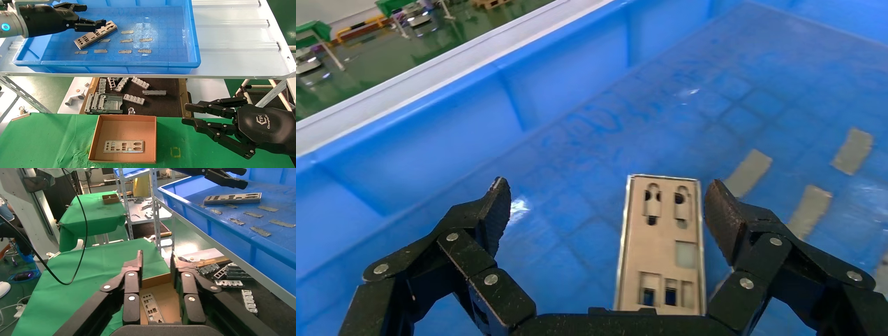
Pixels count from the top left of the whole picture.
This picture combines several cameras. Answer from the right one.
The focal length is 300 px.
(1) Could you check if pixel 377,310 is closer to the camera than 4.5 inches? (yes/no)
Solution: Yes
